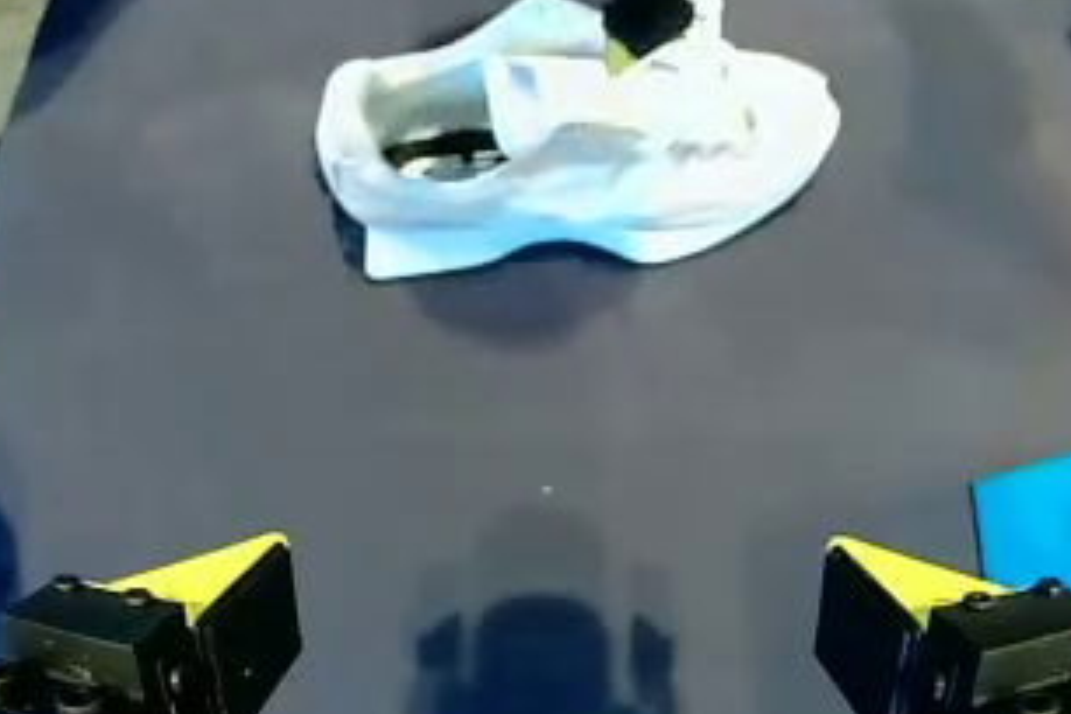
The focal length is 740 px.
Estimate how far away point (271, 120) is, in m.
0.44
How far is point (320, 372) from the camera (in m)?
0.39
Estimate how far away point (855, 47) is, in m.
0.48
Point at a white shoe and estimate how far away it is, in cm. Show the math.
Pixel: (656, 159)
Endpoints: (569, 2), (584, 243)
Size in pixels = √((584 - 569)² + (243 - 2)²) = 241 px
Real size ≈ 12.3 cm
Distance = focal length · real size / size in pixels = 740 · 12.3 / 241 = 37.8 cm
